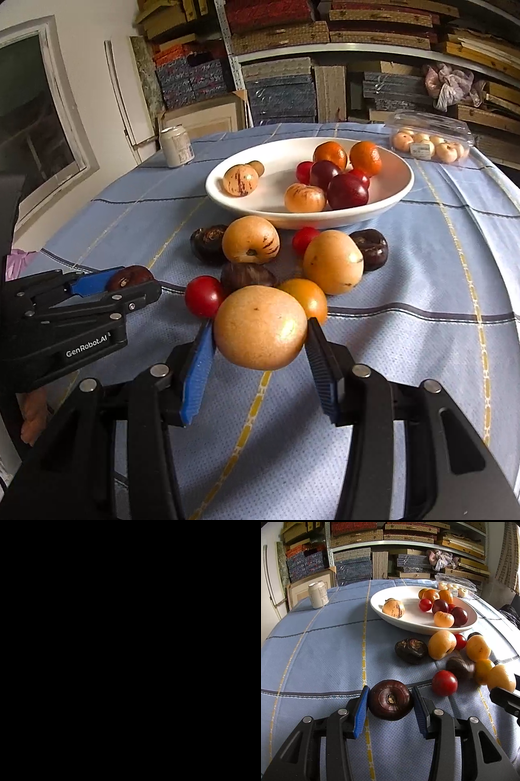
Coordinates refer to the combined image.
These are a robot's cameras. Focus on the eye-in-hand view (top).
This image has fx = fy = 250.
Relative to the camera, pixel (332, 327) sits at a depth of 15.9 cm.
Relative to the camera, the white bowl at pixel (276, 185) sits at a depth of 31.5 cm.
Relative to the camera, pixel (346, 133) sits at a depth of 48.0 cm.
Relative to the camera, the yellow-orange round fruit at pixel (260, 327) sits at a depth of 10.2 cm.
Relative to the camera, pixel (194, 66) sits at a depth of 118.7 cm.
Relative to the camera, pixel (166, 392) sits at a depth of 6.7 cm.
